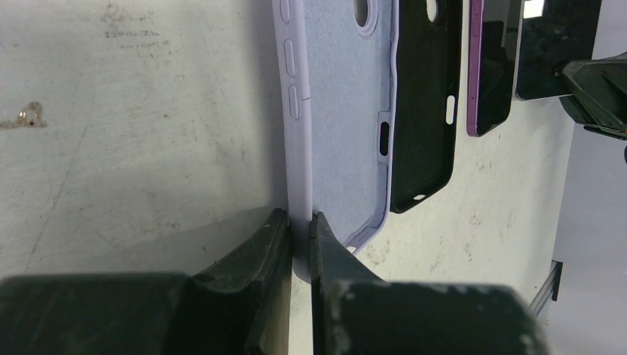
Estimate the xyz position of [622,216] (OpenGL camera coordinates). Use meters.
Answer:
(0.531, -0.067, -0.555)

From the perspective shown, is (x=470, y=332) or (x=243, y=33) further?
(x=243, y=33)

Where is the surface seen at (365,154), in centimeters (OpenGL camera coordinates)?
(2.7, 1.2, -17.2)

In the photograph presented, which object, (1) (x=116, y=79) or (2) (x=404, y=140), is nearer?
(1) (x=116, y=79)

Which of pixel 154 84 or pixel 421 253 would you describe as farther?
pixel 421 253

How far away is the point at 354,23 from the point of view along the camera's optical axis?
0.149 metres

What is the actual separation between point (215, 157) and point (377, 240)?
0.126m

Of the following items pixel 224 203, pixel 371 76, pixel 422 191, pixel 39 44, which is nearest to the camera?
pixel 39 44

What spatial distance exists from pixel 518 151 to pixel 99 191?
40.0 cm

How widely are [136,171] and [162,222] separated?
0.068 feet

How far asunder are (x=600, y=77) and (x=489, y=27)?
5.60 inches

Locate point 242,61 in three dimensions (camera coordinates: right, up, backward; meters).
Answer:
(-0.027, 0.044, -0.125)

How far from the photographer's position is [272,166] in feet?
0.472

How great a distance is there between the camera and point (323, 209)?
0.156 m

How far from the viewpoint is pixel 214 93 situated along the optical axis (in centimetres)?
12.0

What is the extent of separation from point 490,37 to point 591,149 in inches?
18.45

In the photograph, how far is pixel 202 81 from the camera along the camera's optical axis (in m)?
0.116

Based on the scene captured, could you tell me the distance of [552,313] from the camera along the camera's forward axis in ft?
2.266

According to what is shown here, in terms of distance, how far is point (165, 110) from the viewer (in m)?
0.110

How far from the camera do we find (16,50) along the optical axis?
83mm

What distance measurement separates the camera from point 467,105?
25.8 centimetres

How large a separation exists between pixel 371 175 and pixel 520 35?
21.9 centimetres

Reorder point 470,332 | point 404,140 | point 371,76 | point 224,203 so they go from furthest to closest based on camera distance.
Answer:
point 404,140, point 371,76, point 224,203, point 470,332
